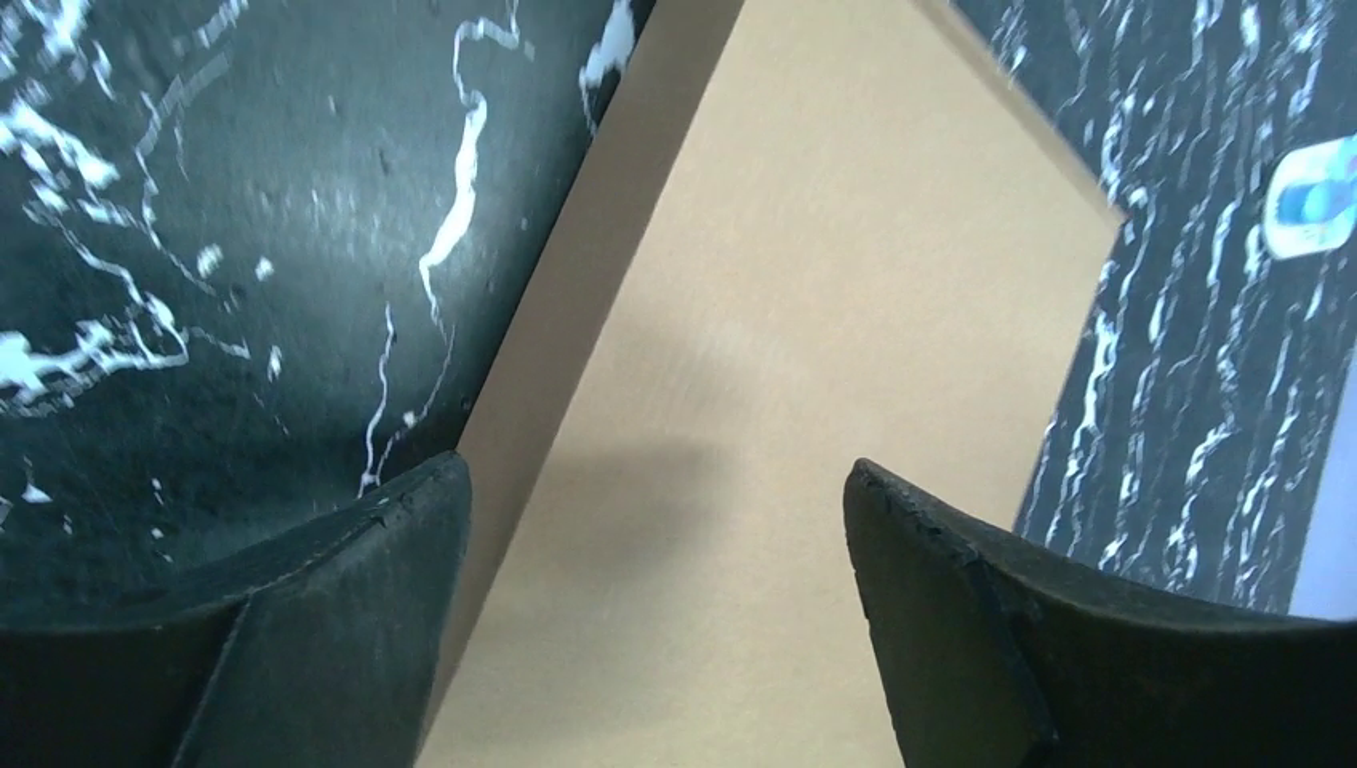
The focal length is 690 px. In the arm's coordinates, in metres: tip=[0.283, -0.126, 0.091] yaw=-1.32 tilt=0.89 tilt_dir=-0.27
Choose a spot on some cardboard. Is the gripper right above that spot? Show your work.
Cardboard: pixel (845, 319)
Spot straight below the gripper: (622, 459)
Offset right in the image ~ 0.069 m
Offset up in the image ~ 0.032 m
Image right, in the arm's axes = (cos(yaw), sin(yaw)) = (cos(-1.32), sin(-1.32)) = (0.248, -0.969)
Image up, in the arm's axes = (-sin(yaw), cos(yaw)) = (0.969, 0.248)
Move = offset right * image right + offset up * image up = 0.069 * (0.248, -0.969) + 0.032 * (0.969, 0.248) = (0.048, -0.059) m
Goal = tip + move = (0.283, -0.126) + (0.048, -0.059) = (0.331, -0.185) m
Length of the move = sqrt(0.048**2 + (-0.059)**2) = 0.076 m
Lined up (within 0.02 m)? 0.076 >= 0.02, so no
